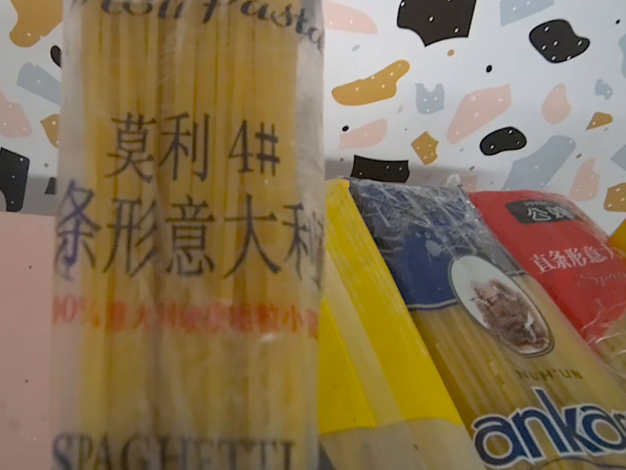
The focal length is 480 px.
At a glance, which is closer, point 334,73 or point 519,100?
point 334,73

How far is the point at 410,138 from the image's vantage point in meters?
0.424

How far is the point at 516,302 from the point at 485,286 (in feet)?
0.044

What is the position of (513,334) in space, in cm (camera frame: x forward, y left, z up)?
(23.5, -8.0, -3.7)

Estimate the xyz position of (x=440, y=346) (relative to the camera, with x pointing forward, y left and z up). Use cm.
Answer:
(22.8, -4.9, -4.2)

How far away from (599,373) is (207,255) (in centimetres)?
21.9

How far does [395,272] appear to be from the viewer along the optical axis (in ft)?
0.844

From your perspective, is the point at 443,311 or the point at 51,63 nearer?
the point at 443,311

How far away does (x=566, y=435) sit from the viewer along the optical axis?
20.4 cm

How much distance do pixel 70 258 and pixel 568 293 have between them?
0.890 feet

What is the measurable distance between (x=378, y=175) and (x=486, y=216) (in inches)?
5.26

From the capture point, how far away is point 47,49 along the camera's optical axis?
0.983 ft

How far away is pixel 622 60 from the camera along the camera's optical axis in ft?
1.392

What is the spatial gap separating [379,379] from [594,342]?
12.3cm

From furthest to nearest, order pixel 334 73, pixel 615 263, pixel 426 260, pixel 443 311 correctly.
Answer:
pixel 334 73
pixel 615 263
pixel 426 260
pixel 443 311

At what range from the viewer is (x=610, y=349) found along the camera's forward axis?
0.846 feet

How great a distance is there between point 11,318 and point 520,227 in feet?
0.906

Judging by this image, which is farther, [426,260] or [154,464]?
[426,260]

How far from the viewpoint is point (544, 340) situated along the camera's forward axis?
0.777 feet

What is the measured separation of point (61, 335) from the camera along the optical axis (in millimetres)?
58

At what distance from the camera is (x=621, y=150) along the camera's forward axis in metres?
0.482

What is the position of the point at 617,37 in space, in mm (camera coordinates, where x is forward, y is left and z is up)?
(411, -218, 140)

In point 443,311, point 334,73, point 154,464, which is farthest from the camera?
point 334,73
